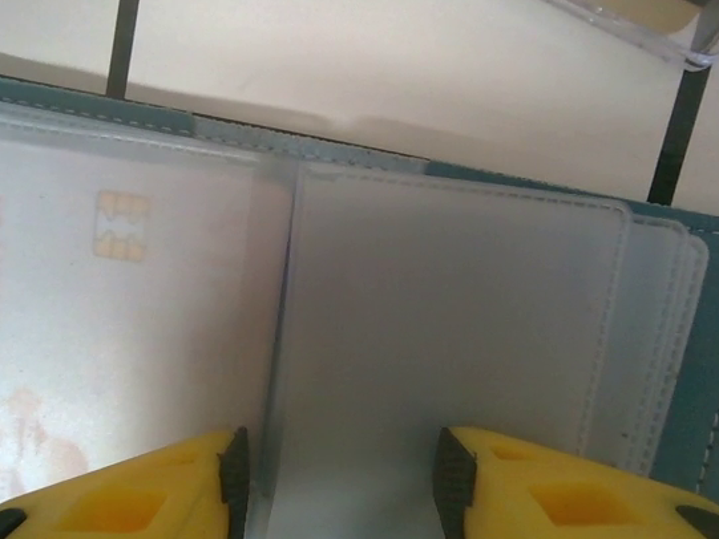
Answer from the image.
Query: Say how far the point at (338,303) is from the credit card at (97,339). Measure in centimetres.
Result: about 4.3 cm
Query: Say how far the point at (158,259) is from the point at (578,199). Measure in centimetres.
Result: about 6.8 cm
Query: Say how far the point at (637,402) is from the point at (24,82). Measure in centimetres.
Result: about 11.8 cm
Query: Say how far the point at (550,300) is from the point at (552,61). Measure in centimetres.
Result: about 4.0 cm
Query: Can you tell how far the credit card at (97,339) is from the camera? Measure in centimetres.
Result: about 9.0 cm
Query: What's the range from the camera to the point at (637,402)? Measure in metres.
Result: about 0.084 m
